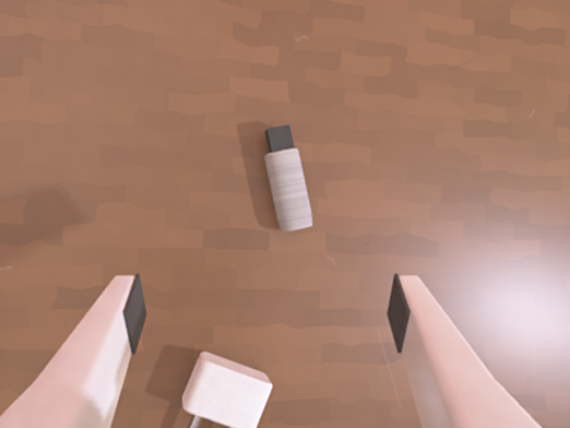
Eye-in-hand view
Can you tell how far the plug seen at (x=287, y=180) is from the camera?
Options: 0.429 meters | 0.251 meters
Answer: 0.251 meters
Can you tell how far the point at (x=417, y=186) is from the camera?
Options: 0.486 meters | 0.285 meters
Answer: 0.285 meters
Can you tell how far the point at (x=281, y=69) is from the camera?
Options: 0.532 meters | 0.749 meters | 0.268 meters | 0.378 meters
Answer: 0.268 meters
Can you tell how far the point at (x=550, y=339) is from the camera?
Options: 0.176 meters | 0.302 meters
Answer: 0.302 meters
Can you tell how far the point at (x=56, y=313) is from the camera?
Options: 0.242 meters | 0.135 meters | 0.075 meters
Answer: 0.242 meters
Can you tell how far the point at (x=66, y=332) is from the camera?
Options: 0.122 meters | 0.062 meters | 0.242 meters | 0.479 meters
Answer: 0.242 meters
